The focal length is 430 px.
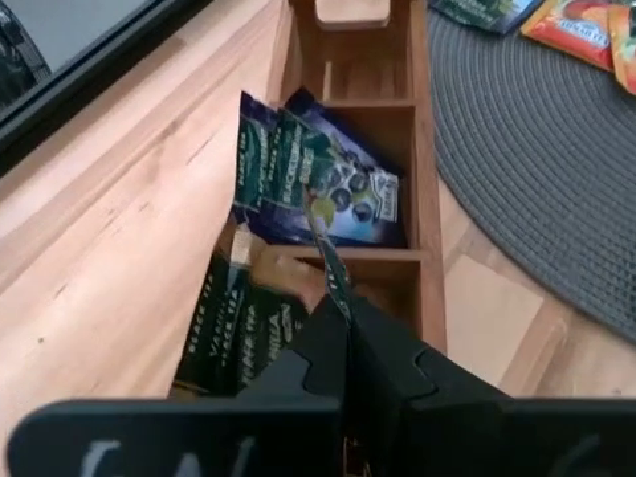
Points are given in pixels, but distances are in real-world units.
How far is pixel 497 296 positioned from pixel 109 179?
0.224m

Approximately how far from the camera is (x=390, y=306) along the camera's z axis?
0.181 metres

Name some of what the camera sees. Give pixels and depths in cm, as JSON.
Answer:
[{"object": "wooden tray", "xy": [425, 199], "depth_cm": 17.2}, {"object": "dark sachet", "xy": [337, 187], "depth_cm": 18.9}]

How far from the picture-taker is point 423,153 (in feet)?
0.598

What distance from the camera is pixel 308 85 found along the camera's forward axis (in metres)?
0.246

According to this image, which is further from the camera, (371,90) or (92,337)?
(371,90)

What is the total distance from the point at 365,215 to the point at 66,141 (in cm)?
20.5

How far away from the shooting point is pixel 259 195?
170 mm

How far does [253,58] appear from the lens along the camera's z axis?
0.962 feet

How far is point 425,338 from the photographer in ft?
0.476

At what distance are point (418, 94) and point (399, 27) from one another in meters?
0.070

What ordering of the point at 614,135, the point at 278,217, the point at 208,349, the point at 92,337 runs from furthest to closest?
the point at 614,135 → the point at 92,337 → the point at 278,217 → the point at 208,349

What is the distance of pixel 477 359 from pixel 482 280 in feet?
0.126

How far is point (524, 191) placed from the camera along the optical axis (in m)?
0.226

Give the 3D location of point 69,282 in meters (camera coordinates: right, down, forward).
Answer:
(-0.131, 0.023, 0.221)

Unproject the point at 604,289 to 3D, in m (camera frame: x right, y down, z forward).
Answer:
(0.131, 0.023, 0.197)

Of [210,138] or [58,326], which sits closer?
[58,326]

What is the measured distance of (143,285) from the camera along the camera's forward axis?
0.715ft
